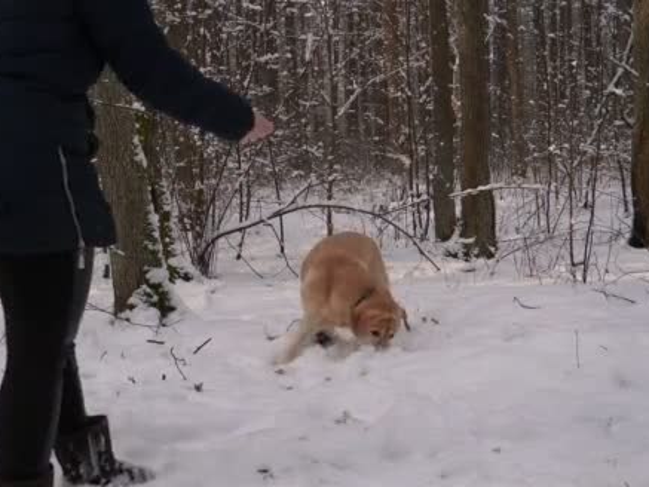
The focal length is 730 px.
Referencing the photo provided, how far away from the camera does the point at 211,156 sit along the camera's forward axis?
9.24 metres

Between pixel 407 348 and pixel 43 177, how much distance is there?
2.93 m

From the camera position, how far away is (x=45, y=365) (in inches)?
73.4

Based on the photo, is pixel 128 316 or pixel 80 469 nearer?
pixel 80 469

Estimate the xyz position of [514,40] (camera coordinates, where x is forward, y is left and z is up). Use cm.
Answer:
(1929, -492, 526)

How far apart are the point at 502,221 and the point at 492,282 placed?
491cm

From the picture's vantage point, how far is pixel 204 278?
6.54 meters

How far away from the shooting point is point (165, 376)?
12.2 feet

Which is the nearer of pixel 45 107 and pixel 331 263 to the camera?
pixel 45 107

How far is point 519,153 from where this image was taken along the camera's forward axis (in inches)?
567

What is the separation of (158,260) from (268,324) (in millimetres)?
899

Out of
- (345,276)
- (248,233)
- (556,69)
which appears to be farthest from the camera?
(556,69)

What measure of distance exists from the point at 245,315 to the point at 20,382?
3.37 meters

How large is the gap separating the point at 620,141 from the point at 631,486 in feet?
45.6

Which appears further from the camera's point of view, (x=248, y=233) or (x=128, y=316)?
(x=248, y=233)

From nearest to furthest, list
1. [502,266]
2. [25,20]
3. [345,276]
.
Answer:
[25,20] → [345,276] → [502,266]

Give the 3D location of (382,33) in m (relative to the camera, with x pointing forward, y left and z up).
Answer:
(12.76, -1.00, 3.65)

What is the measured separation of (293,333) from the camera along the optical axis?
4513 mm

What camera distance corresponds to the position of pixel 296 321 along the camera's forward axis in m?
4.89

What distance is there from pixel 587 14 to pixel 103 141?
11.7 m

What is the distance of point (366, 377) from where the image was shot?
3677 mm

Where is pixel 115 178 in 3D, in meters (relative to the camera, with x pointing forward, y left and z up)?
(4.84, 1.41, 0.44)

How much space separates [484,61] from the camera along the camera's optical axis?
822 cm
